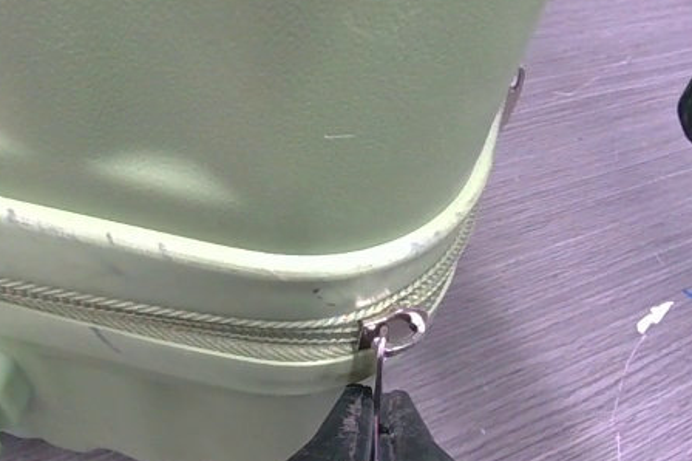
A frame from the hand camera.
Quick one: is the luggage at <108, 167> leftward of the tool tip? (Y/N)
Y
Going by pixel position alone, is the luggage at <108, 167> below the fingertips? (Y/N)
N
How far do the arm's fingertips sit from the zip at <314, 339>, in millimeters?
36 millimeters
